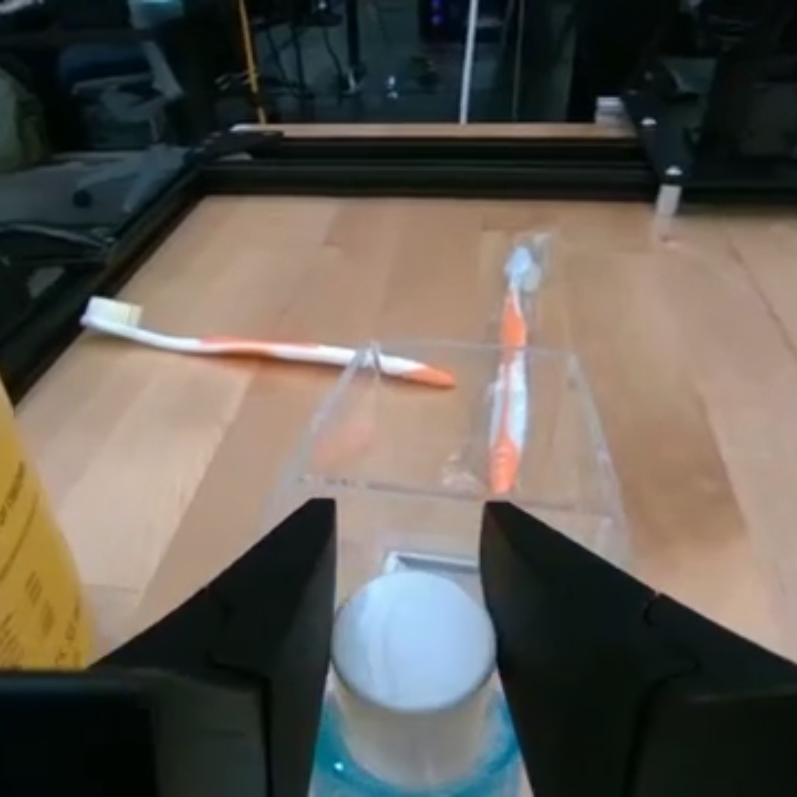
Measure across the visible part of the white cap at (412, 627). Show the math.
Real span ≈ 2.0 cm
Edges: (412, 572), (412, 711)
Apparent span = 711 - 572 = 139 px
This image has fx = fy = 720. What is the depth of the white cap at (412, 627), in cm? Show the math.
Distance from the camera = focal length * real span / apparent span = 720 * 2.0 / 139 = 10.4 cm
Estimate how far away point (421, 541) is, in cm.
23.7
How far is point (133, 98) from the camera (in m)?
2.81
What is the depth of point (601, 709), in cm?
6.7
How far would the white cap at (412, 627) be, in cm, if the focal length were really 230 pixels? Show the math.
Distance from the camera = focal length * real span / apparent span = 230 * 2.0 / 139 = 3.3 cm
